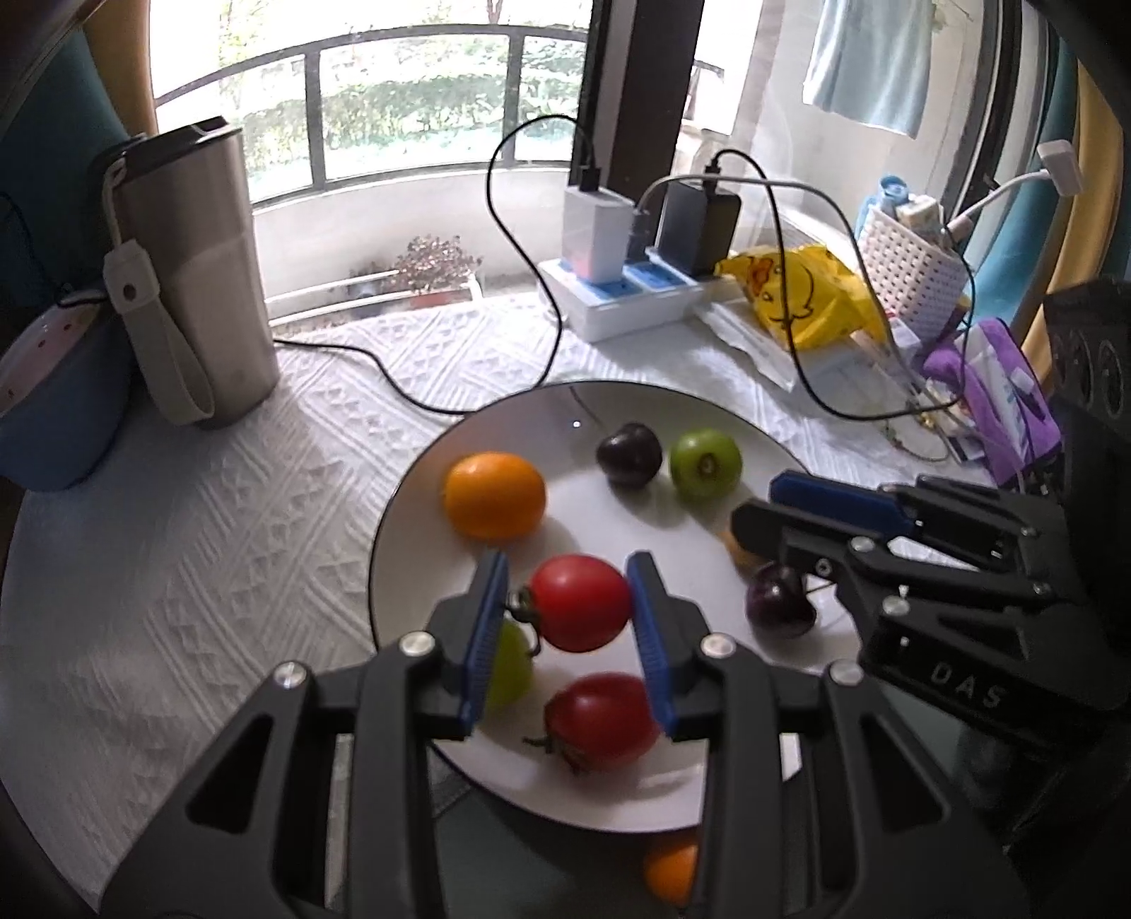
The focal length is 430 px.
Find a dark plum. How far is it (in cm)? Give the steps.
Location: (630, 454)
Endpoints: (605, 475), (659, 439)
Size in pixels = sqrt((659 - 605)**2 + (475 - 439)**2) = 65 px
True size ~ 2.7 cm
Depth = focal length * true size / size in pixels = 430 * 2.7 / 65 = 17.9 cm
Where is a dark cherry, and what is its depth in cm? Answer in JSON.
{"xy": [780, 601], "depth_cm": 12.8}
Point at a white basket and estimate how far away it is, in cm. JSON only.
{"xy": [909, 269], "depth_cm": 25.8}
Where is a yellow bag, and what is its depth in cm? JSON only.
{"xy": [806, 297], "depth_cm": 23.2}
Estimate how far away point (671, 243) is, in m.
0.28
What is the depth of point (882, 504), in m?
0.12
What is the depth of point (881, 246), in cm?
28.2
